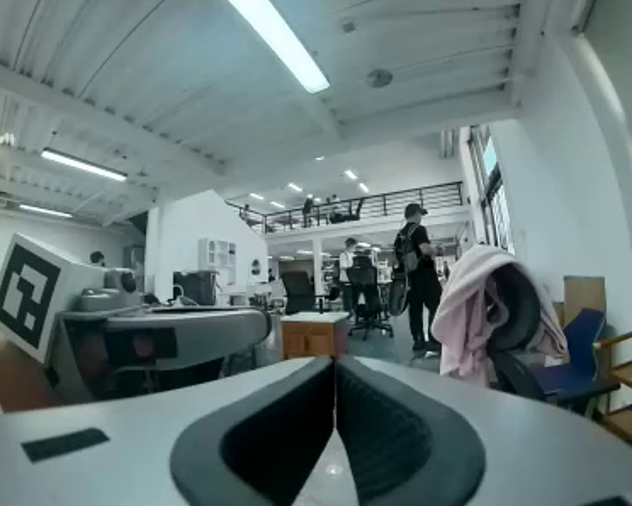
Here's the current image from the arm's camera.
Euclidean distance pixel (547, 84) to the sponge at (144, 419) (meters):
can't see any sponge
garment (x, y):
(473, 301)
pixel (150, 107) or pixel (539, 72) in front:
pixel (539, 72)
